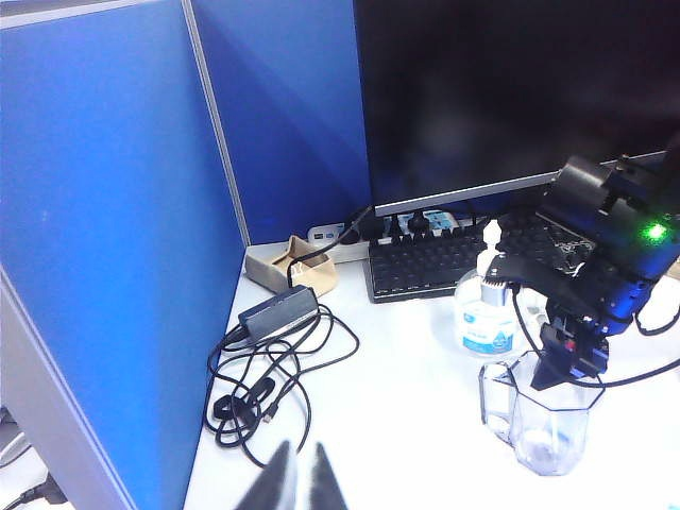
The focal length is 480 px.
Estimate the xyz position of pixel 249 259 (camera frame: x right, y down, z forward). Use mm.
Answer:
(-170, 6, 817)

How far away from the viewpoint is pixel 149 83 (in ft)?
1.717

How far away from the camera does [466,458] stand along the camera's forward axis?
0.500 meters

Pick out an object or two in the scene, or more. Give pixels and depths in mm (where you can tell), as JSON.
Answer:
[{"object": "clear cup", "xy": [547, 424]}, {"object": "blue partition", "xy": [107, 266], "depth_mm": 390}]

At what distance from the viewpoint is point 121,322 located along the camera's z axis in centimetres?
40.4

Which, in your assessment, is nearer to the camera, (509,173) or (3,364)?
(3,364)

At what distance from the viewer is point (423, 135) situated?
0.662m

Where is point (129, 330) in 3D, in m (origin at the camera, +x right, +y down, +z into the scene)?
(-0.189, 0.064, 0.416)

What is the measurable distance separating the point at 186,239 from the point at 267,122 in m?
0.312

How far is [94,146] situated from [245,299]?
1.438 ft

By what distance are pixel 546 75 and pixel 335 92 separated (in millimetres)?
328

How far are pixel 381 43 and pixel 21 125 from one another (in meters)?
0.422

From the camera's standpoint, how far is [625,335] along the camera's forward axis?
2.055ft

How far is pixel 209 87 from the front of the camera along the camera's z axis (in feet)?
2.534

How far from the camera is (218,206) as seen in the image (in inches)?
30.12

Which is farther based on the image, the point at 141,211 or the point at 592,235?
the point at 141,211

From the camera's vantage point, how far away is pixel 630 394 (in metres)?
0.546

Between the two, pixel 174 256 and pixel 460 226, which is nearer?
pixel 174 256
